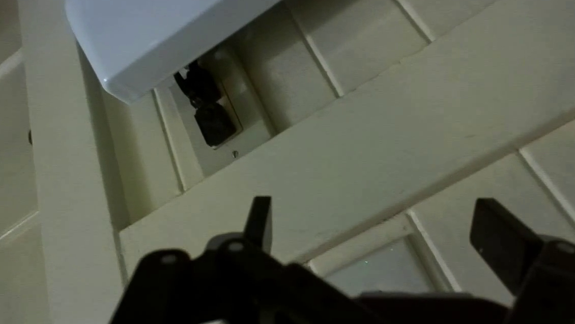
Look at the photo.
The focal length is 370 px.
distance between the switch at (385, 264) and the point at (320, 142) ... 10.1 centimetres
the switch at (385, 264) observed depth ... 25.4 centimetres
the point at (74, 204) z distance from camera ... 36.7 centimetres
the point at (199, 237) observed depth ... 30.4 centimetres
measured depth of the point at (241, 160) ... 31.1 centimetres
